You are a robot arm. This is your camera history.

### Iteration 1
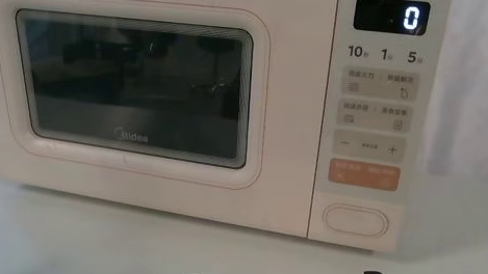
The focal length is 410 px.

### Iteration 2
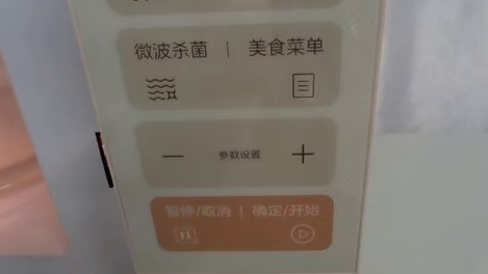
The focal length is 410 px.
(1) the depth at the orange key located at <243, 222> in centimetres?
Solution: ~13.5 cm
